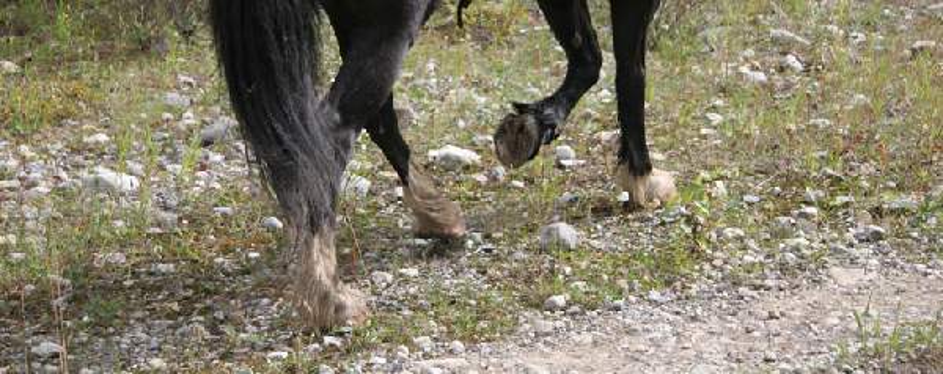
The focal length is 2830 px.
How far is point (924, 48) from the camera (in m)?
17.797
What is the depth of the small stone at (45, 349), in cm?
931.2
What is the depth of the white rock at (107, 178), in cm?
1293.0
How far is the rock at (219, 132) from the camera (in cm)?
1463.3
